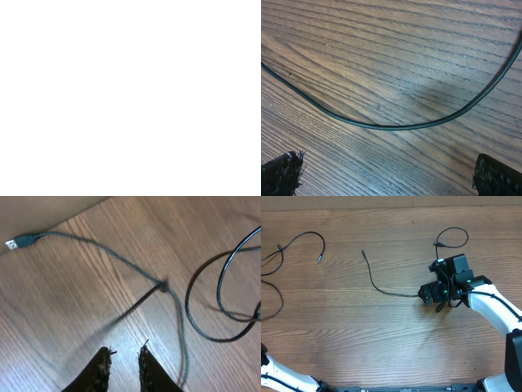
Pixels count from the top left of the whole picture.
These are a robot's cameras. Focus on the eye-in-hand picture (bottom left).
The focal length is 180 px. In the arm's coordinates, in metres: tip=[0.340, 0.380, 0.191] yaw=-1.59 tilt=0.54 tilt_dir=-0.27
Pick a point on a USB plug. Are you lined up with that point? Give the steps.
USB plug: at (14, 243)
Spot straight below the gripper: (108, 323)
Gap right in the image ≈ -0.144 m
Gap up in the image ≈ 0.121 m
Image right, in the arm's axes = (cos(yaw), sin(yaw)) = (cos(-1.59), sin(-1.59)) = (-0.019, -1.000)
Image up, in the arm's axes = (-sin(yaw), cos(yaw)) = (1.000, -0.019)
Move = gap right · image right + gap up · image up = -0.144 · (-0.019, -1.000) + 0.121 · (1.000, -0.019) = (0.124, 0.142) m
New position = tip + move = (0.340, 0.380) + (0.124, 0.142) = (0.464, 0.522) m
Distance to move = √(0.124² + 0.142²) = 0.189 m
Lined up (within 0.02 m)? 0.189 ≥ 0.02, so no
